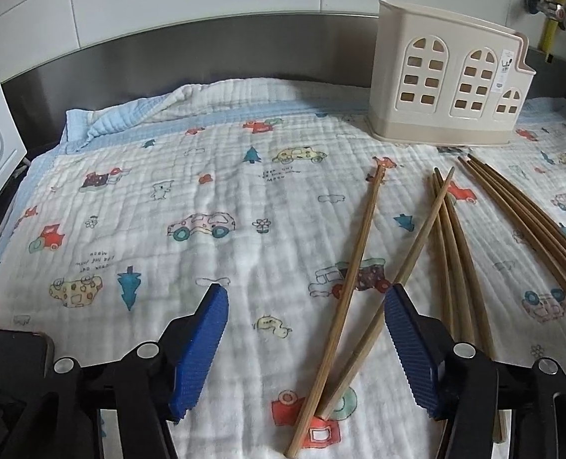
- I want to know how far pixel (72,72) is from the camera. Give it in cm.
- ~30.2 cm
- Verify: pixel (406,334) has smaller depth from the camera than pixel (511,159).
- Yes
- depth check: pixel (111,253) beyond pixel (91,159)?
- No
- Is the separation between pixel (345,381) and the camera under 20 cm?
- Yes
